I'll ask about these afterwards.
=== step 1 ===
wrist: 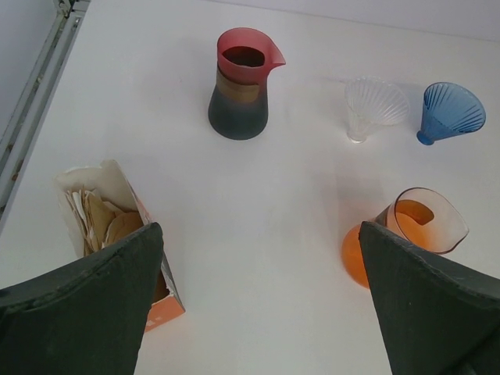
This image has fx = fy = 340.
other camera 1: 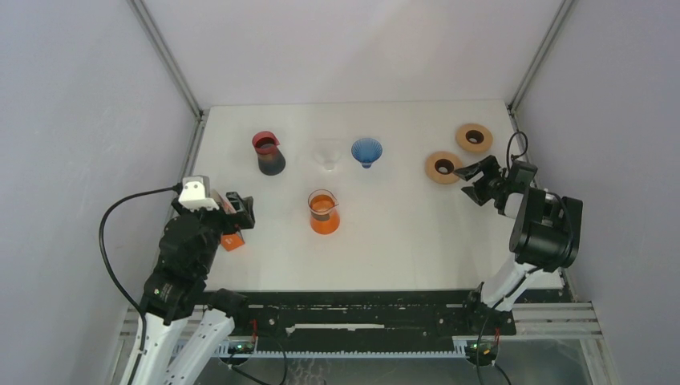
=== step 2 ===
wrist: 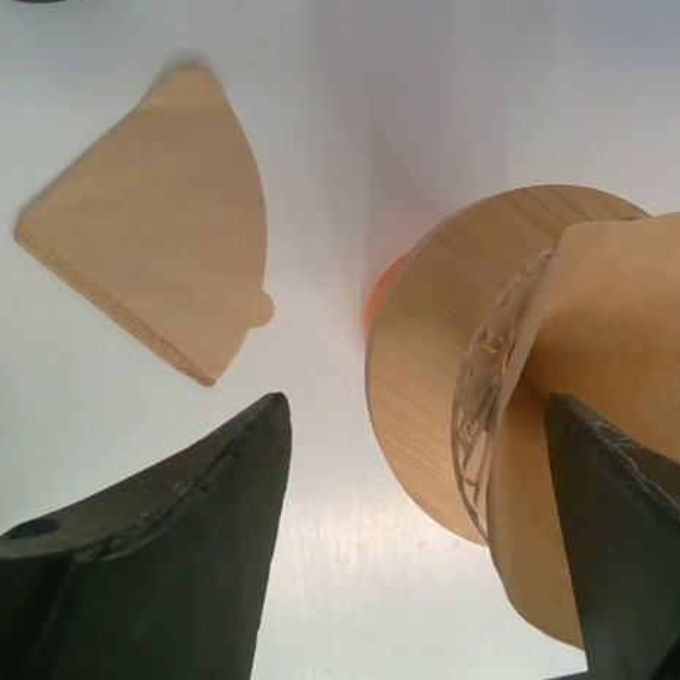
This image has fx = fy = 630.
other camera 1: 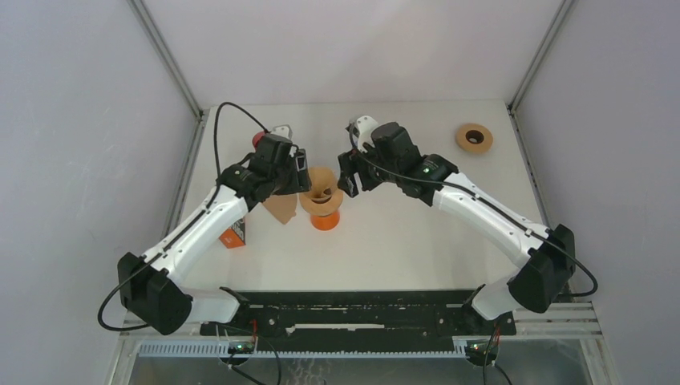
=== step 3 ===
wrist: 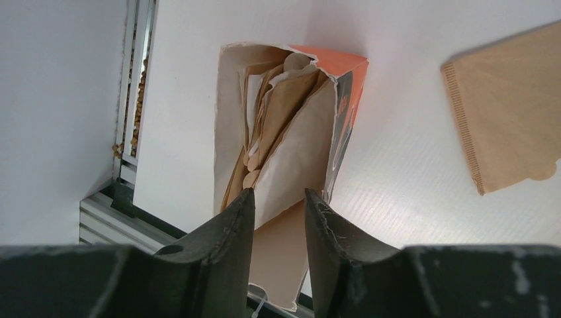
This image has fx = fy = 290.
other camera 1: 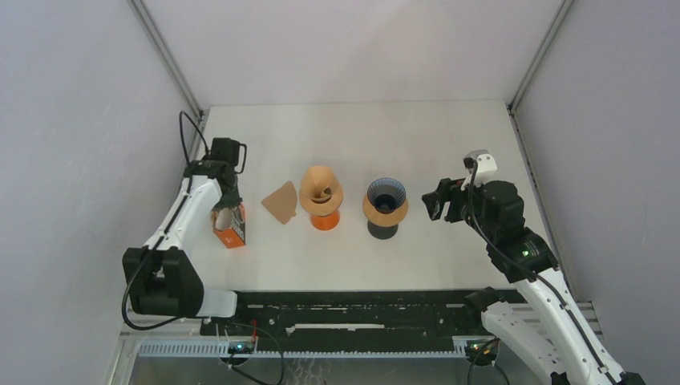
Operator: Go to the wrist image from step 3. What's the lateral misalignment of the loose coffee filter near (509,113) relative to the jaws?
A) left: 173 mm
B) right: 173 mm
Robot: B
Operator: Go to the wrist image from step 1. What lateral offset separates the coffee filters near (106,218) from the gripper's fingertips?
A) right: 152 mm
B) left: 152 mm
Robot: B
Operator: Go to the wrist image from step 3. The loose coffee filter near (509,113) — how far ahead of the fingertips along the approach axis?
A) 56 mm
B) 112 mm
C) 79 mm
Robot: C
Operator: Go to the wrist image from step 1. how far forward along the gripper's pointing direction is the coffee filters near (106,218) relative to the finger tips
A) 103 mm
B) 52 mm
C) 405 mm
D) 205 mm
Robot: A
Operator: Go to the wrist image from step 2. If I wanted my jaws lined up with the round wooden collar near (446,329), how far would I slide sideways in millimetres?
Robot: right: 9 mm
